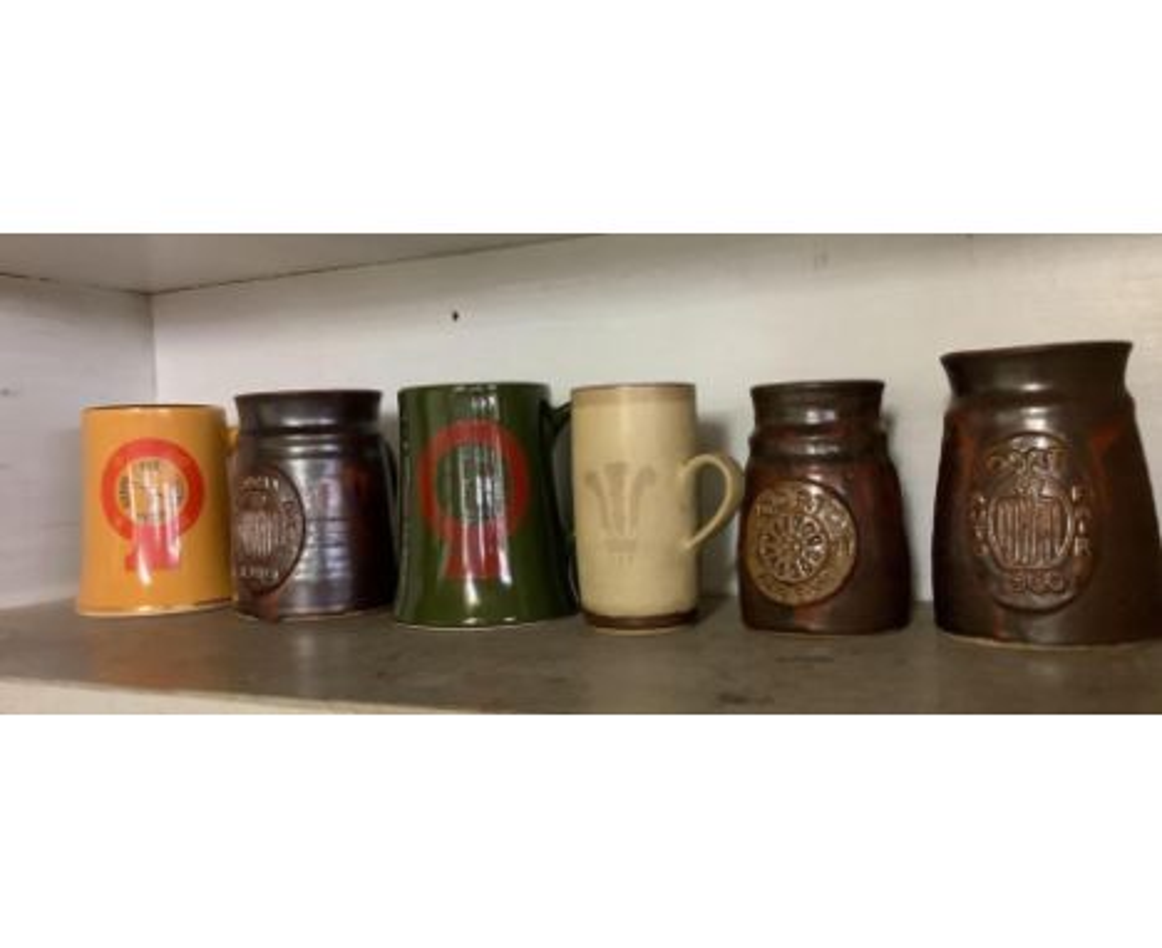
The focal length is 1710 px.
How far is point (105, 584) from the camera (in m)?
0.965
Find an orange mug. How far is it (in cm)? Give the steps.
Location: (155, 509)
Endpoints: (152, 614), (157, 405)
Span in the image = sqrt((157 - 152)^2 + (614 - 405)^2) = 209 px
Actual span ≈ 11.7 cm
Depth = focal length * actual span / span in the image = 1710 * 11.7 / 209 = 95.7 cm
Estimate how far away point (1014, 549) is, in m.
0.788
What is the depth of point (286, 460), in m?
0.922
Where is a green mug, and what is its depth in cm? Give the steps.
Location: (480, 507)
Endpoints: (475, 385), (485, 624)
Span in the image = sqrt((485 - 475)^2 + (624 - 385)^2) = 239 px
Actual span ≈ 12.4 cm
Depth = focal length * actual span / span in the image = 1710 * 12.4 / 239 = 88.7 cm
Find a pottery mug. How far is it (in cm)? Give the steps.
Location: (823, 514)
Endpoints: (815, 383), (830, 634)
Span in the image = sqrt((830 - 815)^2 + (634 - 383)^2) = 251 px
Actual span ≈ 12.3 cm
Depth = focal length * actual span / span in the image = 1710 * 12.3 / 251 = 83.8 cm
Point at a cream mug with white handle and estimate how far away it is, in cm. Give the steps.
Location: (641, 505)
Endpoints: (641, 385), (641, 631)
Span in the image = 631 - 385 = 246 px
Actual span ≈ 12.3 cm
Depth = focal length * actual span / span in the image = 1710 * 12.3 / 246 = 85.5 cm
